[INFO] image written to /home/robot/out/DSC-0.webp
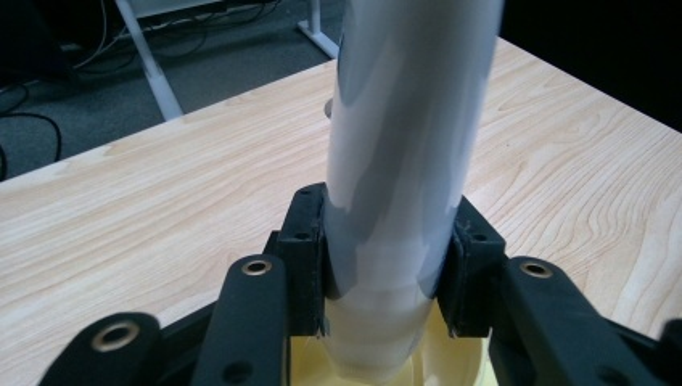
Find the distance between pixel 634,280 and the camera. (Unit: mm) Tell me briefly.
Measured from the camera, pixel 634,280 is 246 mm away.

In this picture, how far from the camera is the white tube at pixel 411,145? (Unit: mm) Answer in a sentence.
Relative to the camera, the white tube at pixel 411,145 sits at a depth of 59 mm.

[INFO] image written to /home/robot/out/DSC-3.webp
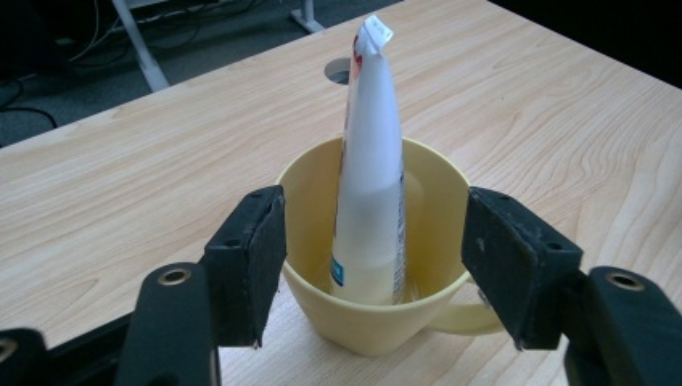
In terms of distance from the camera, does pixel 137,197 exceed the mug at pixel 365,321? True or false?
true

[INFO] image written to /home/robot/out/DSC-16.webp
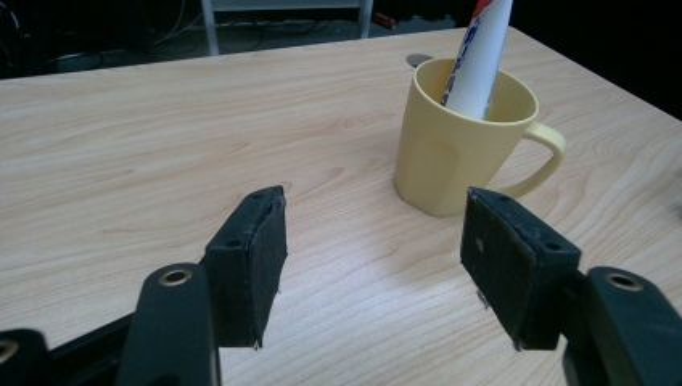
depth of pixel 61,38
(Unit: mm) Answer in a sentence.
The estimated depth of pixel 61,38 from the camera is 1596 mm.

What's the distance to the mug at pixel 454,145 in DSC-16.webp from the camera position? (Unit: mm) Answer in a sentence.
From the look of it, the mug at pixel 454,145 in DSC-16.webp is 231 mm from the camera.

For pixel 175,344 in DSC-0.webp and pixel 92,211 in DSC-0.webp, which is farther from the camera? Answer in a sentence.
As for pixel 175,344 in DSC-0.webp and pixel 92,211 in DSC-0.webp, the farther away is pixel 92,211 in DSC-0.webp.

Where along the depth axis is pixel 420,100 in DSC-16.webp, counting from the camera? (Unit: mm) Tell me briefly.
The depth at pixel 420,100 in DSC-16.webp is 232 mm.

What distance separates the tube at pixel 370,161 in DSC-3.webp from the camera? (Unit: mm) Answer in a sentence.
Looking through the camera, the tube at pixel 370,161 in DSC-3.webp is about 128 mm away.

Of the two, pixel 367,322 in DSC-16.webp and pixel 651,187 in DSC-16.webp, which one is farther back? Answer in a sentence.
Between pixel 367,322 in DSC-16.webp and pixel 651,187 in DSC-16.webp, the one lying at greater depth is pixel 651,187 in DSC-16.webp.

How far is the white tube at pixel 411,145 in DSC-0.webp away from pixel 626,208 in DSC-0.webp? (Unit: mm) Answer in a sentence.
The real-world distance between the white tube at pixel 411,145 in DSC-0.webp and pixel 626,208 in DSC-0.webp is approximately 318 mm.

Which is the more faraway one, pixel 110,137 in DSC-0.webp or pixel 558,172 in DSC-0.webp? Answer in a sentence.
Comparing pixel 558,172 in DSC-0.webp and pixel 110,137 in DSC-0.webp, the more distant object is pixel 110,137 in DSC-0.webp.

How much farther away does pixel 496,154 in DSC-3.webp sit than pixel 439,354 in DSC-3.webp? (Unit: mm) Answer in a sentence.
Measured from the camera, pixel 496,154 in DSC-3.webp sits behind pixel 439,354 in DSC-3.webp by 95 mm.

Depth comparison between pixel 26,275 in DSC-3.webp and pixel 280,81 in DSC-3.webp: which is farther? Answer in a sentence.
Of pixel 26,275 in DSC-3.webp and pixel 280,81 in DSC-3.webp, the one with the larger depth is pixel 280,81 in DSC-3.webp.

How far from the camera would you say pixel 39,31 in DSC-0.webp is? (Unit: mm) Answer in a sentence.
Relative to the camera, pixel 39,31 in DSC-0.webp sits at a depth of 1078 mm.

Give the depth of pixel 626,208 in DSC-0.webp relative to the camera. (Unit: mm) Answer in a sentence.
The distance from the camera to pixel 626,208 in DSC-0.webp is 285 mm.

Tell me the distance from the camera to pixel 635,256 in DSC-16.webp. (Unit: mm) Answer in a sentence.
Pixel 635,256 in DSC-16.webp has a depth from the camera of 286 mm.

